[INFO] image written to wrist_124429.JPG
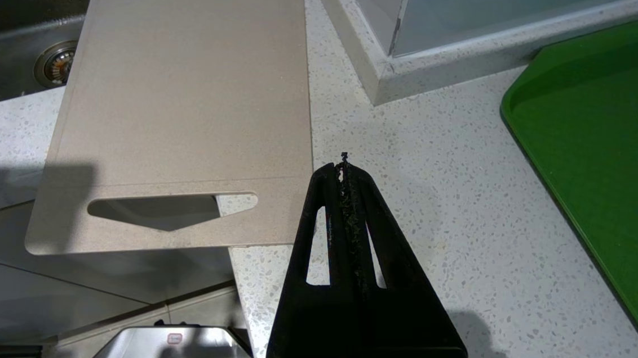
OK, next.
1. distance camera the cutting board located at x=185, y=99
0.36 meters.
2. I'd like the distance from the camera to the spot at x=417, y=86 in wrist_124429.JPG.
Roughly 0.36 meters.
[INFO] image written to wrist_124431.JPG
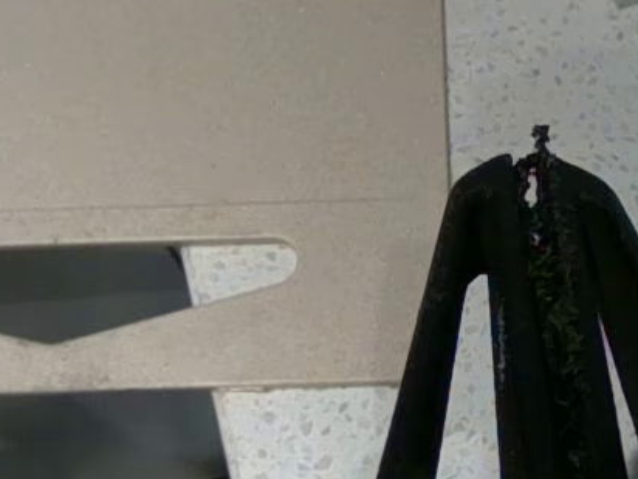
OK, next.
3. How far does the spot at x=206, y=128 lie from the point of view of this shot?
The depth is 0.34 meters.
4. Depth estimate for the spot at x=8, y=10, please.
Roughly 0.37 meters from the viewpoint.
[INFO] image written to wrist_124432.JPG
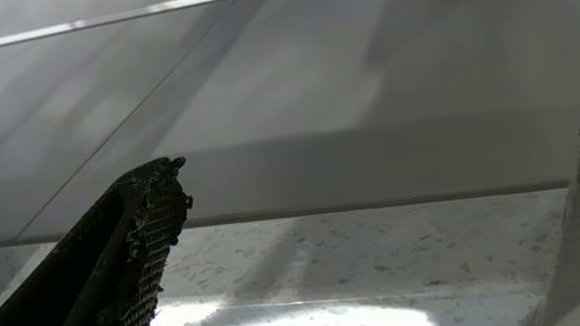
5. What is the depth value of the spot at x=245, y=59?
Roughly 0.43 meters.
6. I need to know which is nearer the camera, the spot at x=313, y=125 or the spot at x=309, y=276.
The nearer one is the spot at x=309, y=276.
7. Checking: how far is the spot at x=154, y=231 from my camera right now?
Close to 0.11 meters.
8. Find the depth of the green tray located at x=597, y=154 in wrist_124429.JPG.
It's 0.33 meters away.
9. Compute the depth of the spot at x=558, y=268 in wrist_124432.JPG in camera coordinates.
0.15 meters or so.
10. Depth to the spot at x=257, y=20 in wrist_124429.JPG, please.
Maybe 0.41 meters.
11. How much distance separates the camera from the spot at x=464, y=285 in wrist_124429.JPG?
Its depth is about 0.28 meters.
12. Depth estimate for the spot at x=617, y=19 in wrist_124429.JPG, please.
Estimated at 0.36 meters.
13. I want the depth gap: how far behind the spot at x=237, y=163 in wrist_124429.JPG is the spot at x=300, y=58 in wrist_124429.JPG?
Roughly 0.06 meters farther from the camera.
